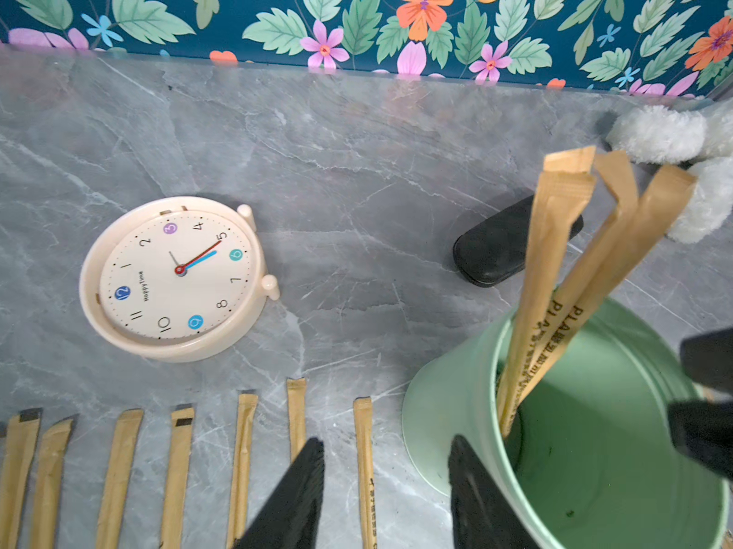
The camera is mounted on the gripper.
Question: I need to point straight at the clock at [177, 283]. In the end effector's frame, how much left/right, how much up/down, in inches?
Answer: You'd move 6.5 inches to the left and 1.0 inches down.

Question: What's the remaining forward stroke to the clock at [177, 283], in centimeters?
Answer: 14.9 centimeters.

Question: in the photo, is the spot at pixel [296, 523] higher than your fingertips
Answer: No.

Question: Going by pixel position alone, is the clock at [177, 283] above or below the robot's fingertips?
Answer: In the picture, the clock at [177, 283] is above the robot's fingertips.

